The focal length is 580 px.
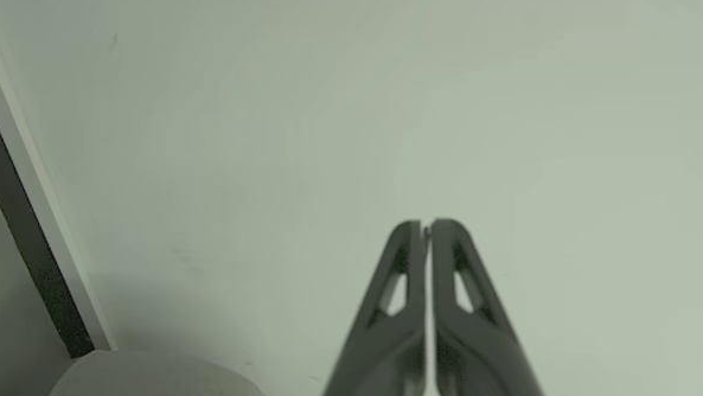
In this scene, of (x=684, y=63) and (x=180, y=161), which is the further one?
(x=180, y=161)

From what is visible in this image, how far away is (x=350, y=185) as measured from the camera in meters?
0.685

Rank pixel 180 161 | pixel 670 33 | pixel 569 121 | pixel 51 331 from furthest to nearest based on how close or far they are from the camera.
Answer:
pixel 51 331, pixel 180 161, pixel 569 121, pixel 670 33

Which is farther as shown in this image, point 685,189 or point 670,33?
point 685,189

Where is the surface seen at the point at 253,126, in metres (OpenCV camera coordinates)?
(-0.107, -0.080, 0.658)

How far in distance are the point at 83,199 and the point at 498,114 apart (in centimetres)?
50.5

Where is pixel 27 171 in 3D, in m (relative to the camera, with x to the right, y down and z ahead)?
(-0.374, -0.032, 0.712)

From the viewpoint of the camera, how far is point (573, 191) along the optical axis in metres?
0.656

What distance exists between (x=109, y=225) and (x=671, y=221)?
2.259ft

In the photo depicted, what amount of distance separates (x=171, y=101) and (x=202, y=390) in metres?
0.326

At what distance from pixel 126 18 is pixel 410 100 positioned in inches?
11.76

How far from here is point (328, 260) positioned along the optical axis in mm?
752

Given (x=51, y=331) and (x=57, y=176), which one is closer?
(x=57, y=176)

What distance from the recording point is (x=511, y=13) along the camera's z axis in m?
0.556

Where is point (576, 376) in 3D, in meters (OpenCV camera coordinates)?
(0.328, 0.260, 0.821)

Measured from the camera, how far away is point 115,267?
79.6 centimetres

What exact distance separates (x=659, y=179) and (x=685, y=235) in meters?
0.093

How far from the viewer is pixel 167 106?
655 mm

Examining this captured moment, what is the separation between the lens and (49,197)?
734mm

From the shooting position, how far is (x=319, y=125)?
0.647m

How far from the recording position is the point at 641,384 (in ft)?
2.668

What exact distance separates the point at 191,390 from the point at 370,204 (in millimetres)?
292

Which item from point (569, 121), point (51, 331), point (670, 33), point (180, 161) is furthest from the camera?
point (51, 331)
